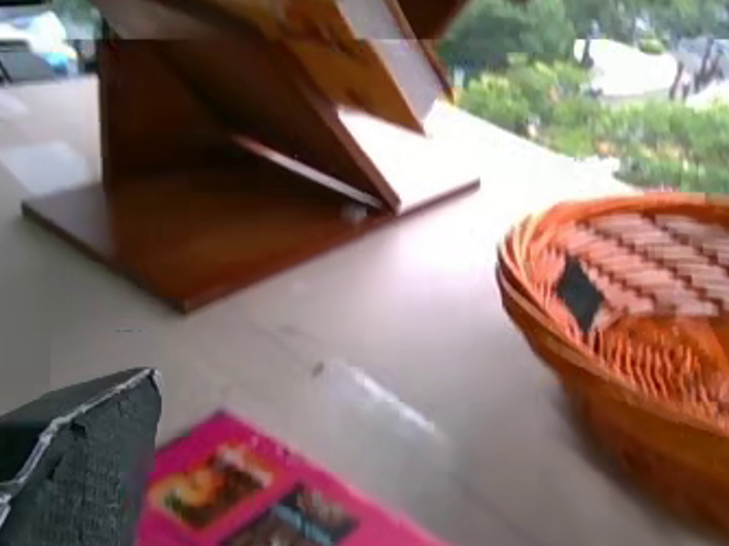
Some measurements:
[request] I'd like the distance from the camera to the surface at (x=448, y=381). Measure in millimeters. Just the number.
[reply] 411
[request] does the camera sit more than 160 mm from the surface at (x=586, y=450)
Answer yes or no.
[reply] Yes
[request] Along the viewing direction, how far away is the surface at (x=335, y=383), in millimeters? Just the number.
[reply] 405
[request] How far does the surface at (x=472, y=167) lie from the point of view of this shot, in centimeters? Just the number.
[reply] 67
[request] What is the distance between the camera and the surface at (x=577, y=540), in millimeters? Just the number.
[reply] 323
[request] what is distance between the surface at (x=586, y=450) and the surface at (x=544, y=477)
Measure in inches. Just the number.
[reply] 1
